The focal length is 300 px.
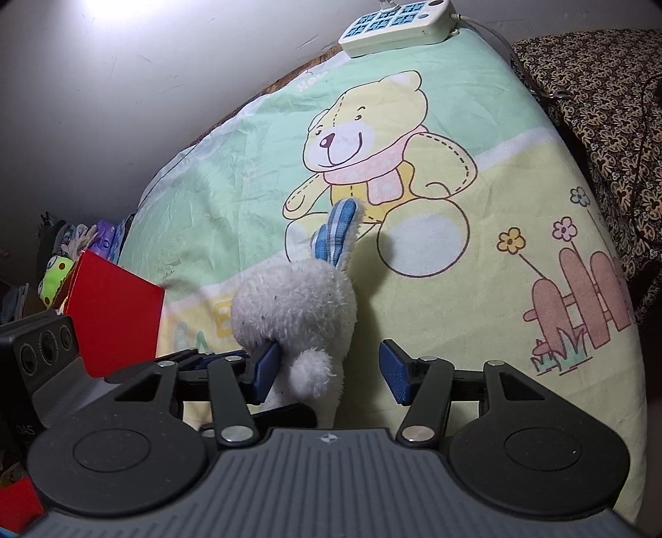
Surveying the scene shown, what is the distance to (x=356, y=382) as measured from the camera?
7.21 inches

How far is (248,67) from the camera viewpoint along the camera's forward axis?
0.480 m

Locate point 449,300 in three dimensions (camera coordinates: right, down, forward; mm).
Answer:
(70, 19, 173)

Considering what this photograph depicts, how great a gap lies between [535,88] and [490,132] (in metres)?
0.254

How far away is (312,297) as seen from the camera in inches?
5.36

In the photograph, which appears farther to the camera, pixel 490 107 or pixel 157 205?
pixel 157 205

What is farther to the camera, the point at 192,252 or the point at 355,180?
the point at 192,252

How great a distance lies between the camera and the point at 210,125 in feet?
1.948

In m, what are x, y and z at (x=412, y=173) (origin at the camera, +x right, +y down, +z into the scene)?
(0.064, -0.074, 0.228)

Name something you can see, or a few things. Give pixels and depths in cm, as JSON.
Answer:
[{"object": "red box", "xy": [112, 315], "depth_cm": 29.5}]

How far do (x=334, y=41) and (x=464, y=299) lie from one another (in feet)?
1.655

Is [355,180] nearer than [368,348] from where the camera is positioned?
No

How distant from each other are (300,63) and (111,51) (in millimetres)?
402

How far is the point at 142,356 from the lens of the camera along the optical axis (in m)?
0.313

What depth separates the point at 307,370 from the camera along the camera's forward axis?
0.419 ft

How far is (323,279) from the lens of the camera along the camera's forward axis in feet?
0.463

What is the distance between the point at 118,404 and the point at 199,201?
1.384ft

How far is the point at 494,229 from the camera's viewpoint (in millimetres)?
173
